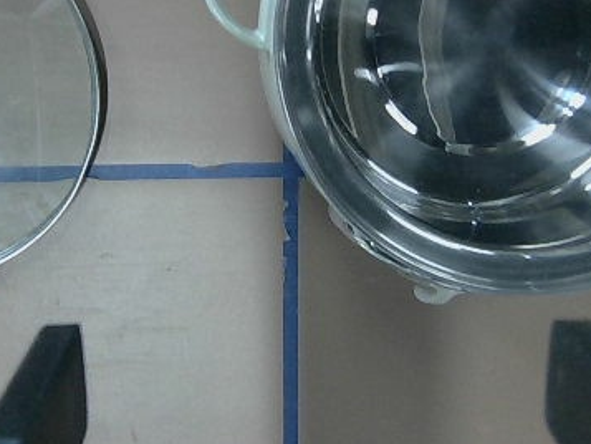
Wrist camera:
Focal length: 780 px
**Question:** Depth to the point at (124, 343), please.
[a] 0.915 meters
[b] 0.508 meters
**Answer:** [b]

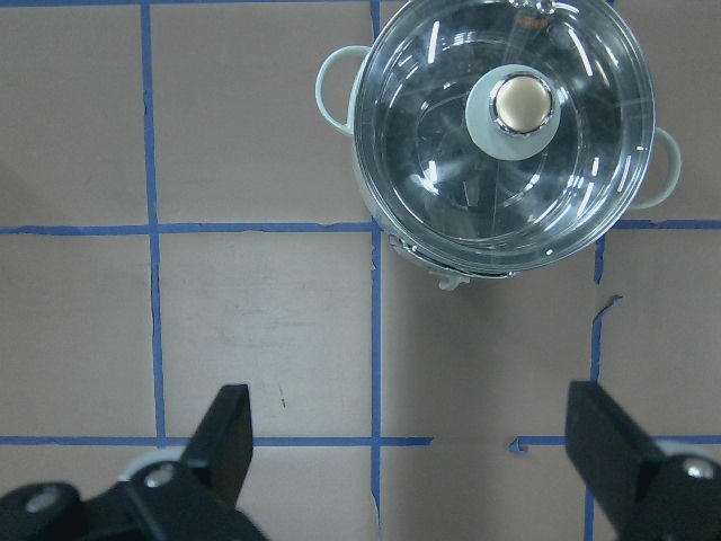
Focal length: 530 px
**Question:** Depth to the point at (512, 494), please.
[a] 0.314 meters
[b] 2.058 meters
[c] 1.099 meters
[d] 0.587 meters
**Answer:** [d]

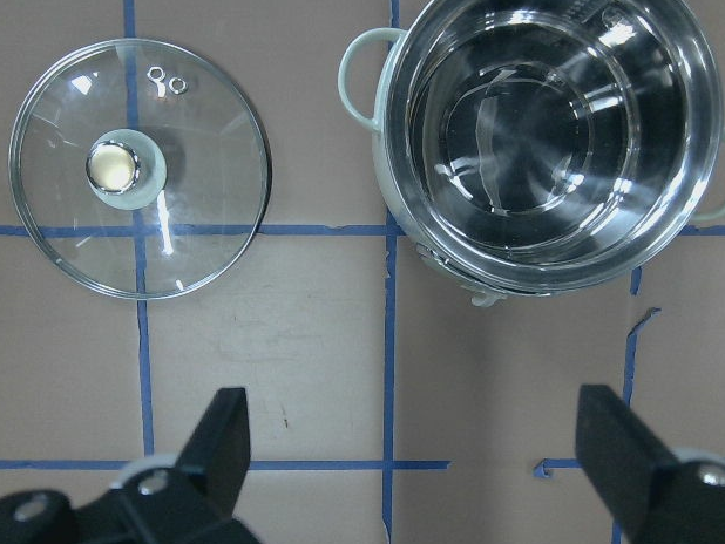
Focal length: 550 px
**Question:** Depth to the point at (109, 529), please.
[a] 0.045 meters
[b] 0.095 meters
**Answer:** [b]

